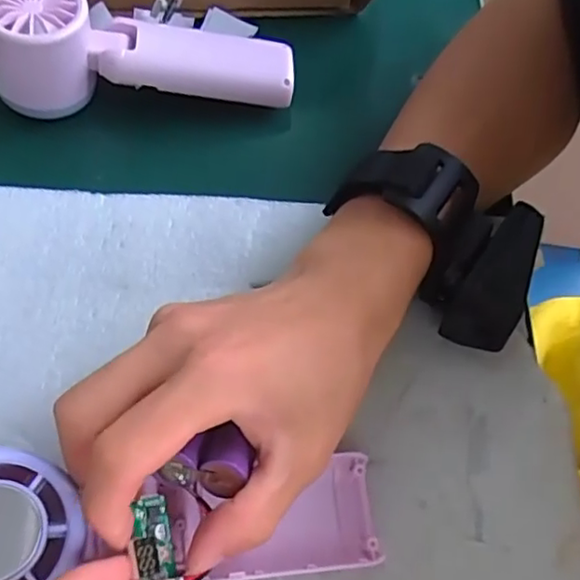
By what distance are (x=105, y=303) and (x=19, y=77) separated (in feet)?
0.466

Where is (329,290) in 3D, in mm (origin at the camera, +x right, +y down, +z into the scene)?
(15, 1, 245)

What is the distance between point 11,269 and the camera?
295 millimetres

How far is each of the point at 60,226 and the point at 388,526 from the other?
0.209m

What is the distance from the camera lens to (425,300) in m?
0.297

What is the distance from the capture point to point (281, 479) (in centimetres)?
20.8

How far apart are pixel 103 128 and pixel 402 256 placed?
206 mm

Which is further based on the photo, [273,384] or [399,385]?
[399,385]

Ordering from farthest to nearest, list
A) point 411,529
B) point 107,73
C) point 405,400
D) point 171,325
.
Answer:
point 107,73 > point 405,400 > point 411,529 > point 171,325

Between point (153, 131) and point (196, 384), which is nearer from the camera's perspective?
point (196, 384)

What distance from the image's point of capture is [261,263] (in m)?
0.304

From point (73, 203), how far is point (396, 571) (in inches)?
9.03

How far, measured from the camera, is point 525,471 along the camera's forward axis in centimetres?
26.6

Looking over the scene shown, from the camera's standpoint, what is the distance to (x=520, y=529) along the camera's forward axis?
25.4 centimetres

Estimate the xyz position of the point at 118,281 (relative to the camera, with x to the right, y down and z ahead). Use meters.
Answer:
(-0.083, -0.004, 0.296)

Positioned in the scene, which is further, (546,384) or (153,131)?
(153,131)

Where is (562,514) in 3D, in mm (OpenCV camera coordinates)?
(113, 93, 259)

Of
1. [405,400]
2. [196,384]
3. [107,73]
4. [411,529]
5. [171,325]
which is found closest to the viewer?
[196,384]

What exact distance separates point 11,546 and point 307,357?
113 mm

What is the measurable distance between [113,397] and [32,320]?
109 millimetres

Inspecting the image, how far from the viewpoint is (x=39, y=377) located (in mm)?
269

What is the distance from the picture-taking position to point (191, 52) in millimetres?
346

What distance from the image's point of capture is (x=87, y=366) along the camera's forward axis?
0.895 feet
